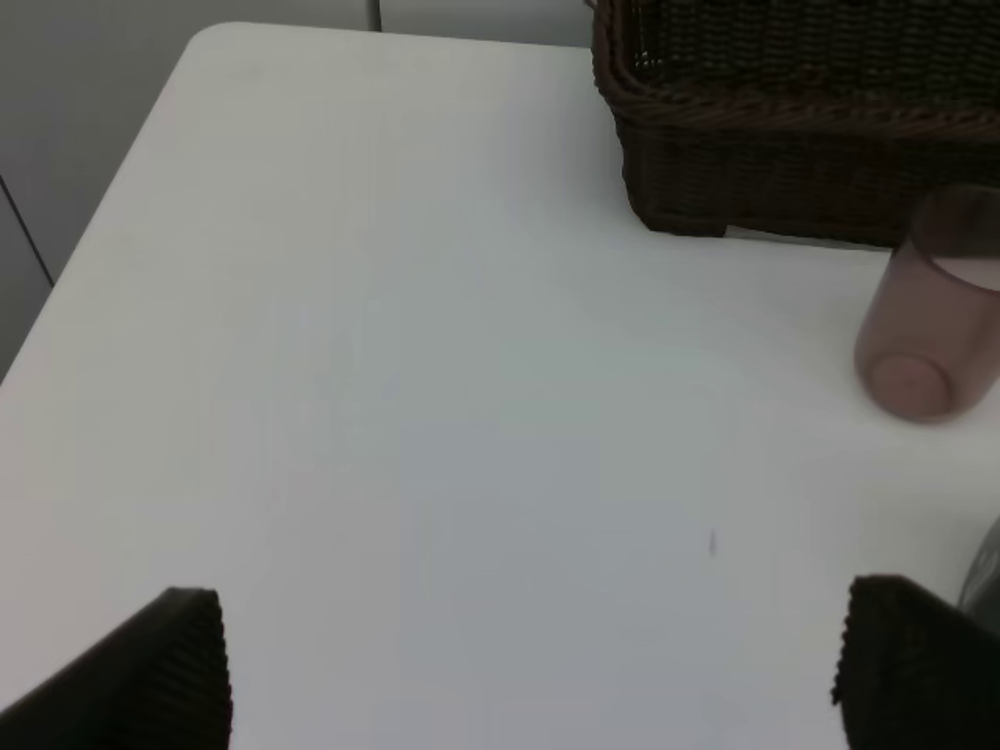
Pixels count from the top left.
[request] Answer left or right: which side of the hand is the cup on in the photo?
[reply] right
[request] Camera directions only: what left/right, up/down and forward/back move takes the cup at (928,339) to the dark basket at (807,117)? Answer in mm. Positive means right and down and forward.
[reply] [-44, -105, 30]
